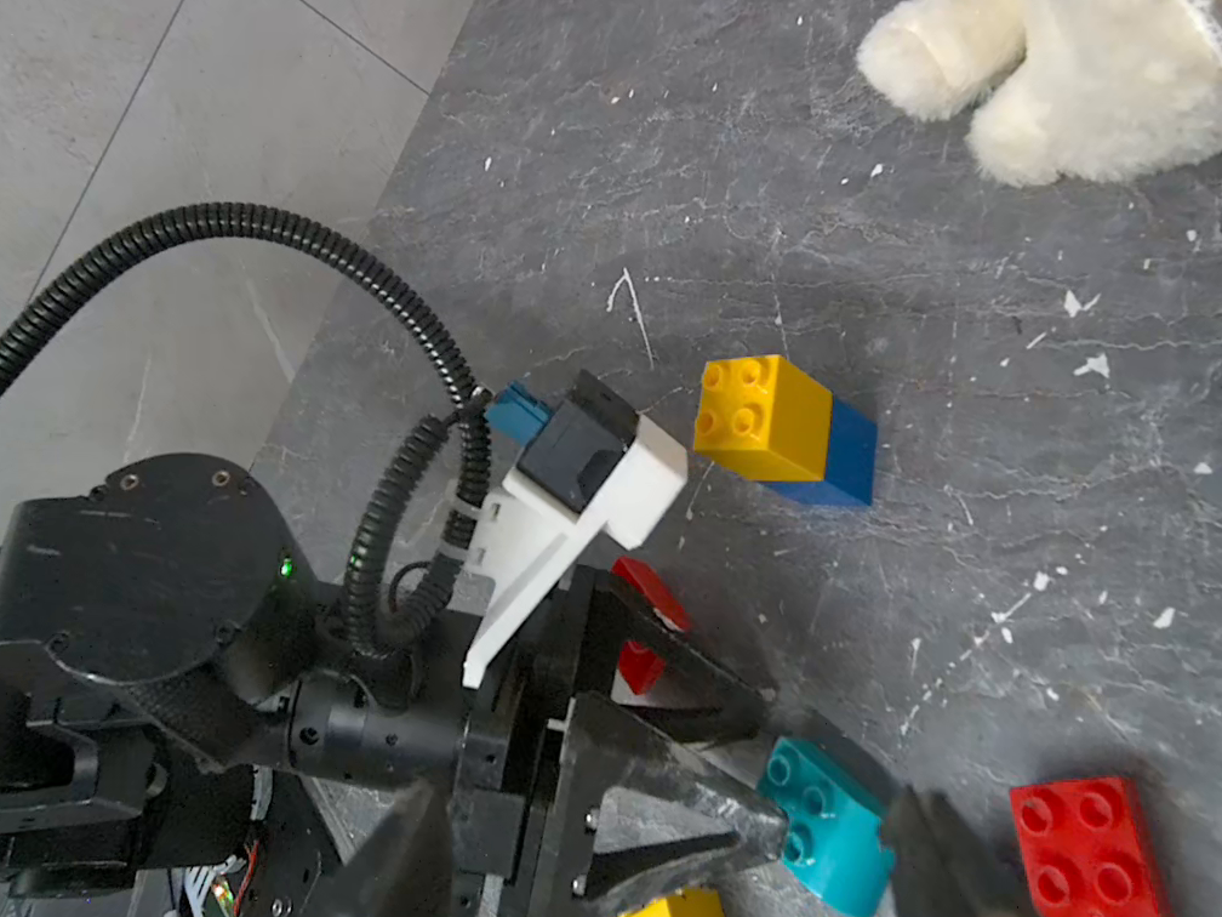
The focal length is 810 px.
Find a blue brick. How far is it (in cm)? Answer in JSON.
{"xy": [833, 853], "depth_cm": 26.5}
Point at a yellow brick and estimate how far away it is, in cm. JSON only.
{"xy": [760, 428], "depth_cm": 26.9}
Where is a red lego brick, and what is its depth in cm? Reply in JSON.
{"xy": [1083, 842], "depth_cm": 22.7}
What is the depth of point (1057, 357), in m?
0.29
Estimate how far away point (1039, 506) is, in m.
0.28
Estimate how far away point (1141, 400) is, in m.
0.27
